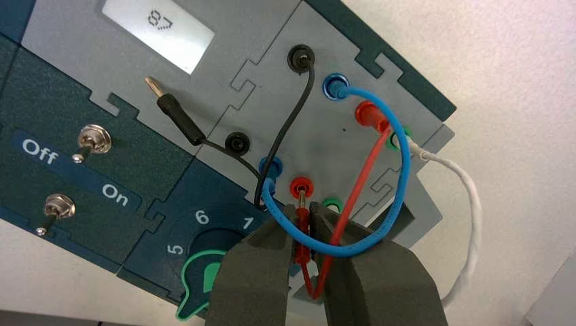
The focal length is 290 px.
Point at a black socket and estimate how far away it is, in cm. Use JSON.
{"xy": [236, 142], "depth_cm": 16.1}
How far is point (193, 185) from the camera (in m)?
0.17
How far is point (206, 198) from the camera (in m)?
0.18
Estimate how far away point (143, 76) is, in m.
0.15
